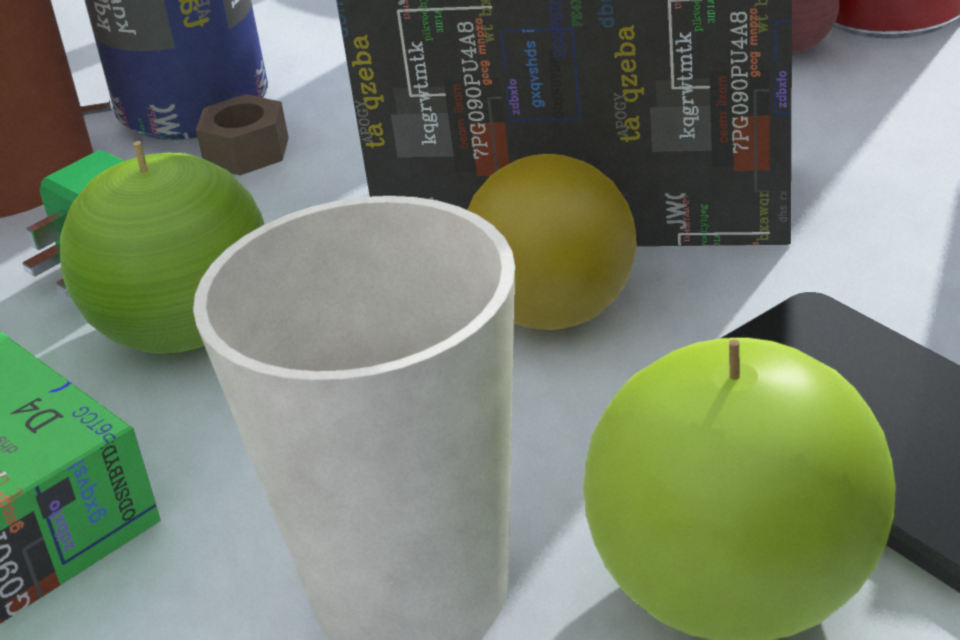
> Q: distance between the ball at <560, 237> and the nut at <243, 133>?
about 186 mm
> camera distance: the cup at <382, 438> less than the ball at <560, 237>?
yes
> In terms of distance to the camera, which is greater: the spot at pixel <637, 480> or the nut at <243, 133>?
the nut at <243, 133>
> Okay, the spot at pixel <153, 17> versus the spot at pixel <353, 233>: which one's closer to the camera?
the spot at pixel <353, 233>
